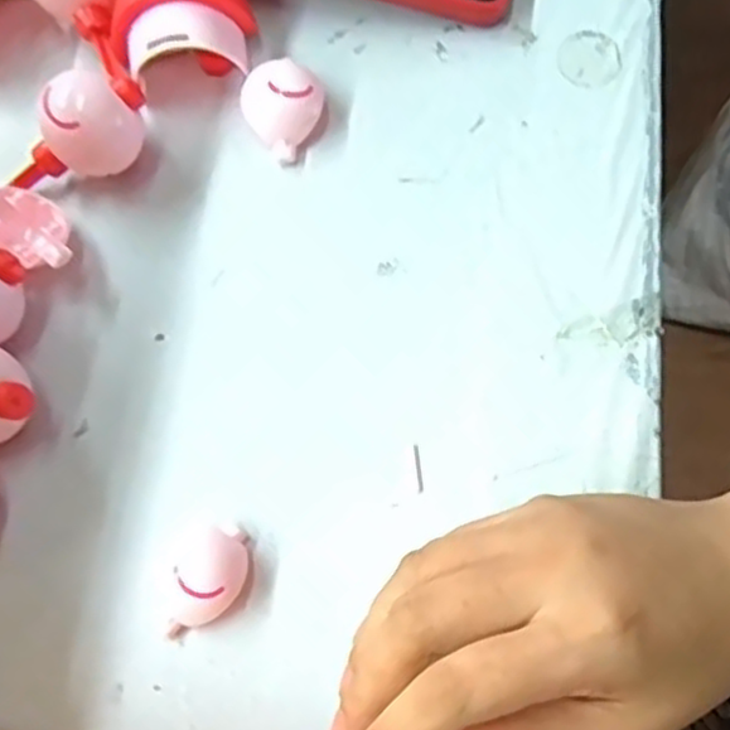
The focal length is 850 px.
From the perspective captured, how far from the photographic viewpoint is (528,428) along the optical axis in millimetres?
297

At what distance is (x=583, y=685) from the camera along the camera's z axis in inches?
7.88

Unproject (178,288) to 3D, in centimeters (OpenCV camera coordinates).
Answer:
(-6.7, -2.6, 33.0)

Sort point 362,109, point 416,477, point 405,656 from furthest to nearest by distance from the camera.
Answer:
point 362,109
point 416,477
point 405,656

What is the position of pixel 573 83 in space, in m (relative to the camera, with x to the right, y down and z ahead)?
(0.083, -0.108, 0.347)

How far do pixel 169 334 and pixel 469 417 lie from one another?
0.113m

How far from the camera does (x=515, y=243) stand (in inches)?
12.74

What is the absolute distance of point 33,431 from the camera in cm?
31.5

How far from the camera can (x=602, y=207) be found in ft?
1.072

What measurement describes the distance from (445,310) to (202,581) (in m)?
0.129

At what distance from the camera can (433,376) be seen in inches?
12.10

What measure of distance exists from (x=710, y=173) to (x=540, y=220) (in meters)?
0.817

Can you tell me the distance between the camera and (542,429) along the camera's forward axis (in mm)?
296

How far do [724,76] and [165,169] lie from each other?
1094 mm

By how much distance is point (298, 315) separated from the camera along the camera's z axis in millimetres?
322

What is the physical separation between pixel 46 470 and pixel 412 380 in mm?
132

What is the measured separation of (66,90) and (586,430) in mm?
216

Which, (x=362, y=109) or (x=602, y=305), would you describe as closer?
(x=602, y=305)

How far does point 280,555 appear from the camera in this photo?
0.289 meters

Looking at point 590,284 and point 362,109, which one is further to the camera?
point 362,109

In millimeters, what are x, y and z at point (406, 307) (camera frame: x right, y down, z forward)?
(16, -20, 318)

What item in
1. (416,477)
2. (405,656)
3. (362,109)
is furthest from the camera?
(362,109)

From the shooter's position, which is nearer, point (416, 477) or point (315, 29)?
point (416, 477)
